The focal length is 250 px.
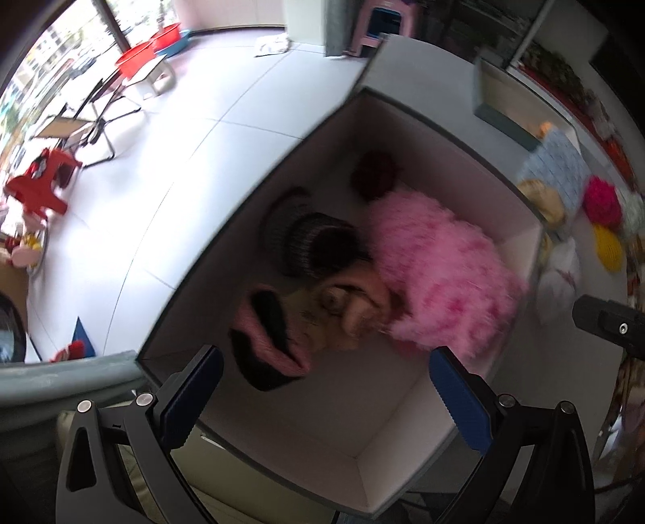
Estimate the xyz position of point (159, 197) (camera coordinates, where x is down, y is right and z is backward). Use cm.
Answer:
(-32.5, -69.1, -84.0)

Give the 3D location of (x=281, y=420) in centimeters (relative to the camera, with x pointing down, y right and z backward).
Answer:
(14.0, -4.1, -20.8)

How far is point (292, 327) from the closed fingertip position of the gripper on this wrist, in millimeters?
33

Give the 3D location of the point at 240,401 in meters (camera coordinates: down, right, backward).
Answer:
(0.111, -0.074, -0.189)

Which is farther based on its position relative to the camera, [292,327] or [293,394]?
[293,394]

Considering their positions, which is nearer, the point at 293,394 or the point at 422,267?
the point at 422,267

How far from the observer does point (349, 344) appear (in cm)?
18.5

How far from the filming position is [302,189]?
0.212 m

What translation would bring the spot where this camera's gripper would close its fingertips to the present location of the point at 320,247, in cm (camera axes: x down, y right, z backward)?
(-5.4, -0.2, -4.3)

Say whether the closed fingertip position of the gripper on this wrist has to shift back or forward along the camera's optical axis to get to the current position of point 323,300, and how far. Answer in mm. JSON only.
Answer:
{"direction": "forward", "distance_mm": 54}

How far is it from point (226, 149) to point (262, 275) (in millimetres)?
895

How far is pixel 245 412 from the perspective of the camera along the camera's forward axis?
0.578 feet

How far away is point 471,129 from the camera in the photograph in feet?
0.918

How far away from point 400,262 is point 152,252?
37.62 inches

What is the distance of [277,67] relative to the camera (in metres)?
0.986

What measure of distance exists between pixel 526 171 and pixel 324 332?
1.267ft

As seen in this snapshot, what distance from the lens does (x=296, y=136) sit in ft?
2.908

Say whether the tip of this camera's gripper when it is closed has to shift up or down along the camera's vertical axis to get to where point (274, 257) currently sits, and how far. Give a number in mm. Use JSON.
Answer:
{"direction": "up", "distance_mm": 49}

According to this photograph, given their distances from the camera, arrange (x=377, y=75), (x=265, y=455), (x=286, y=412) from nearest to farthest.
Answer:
(x=265, y=455) → (x=286, y=412) → (x=377, y=75)

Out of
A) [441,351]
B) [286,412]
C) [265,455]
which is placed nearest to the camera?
[441,351]

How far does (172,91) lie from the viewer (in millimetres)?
977

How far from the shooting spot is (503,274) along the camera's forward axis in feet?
0.451

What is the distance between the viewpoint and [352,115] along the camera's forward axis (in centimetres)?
18.9

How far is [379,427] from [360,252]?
0.565ft

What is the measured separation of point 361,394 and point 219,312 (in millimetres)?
155

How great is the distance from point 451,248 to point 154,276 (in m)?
0.963

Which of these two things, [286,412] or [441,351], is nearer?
[441,351]
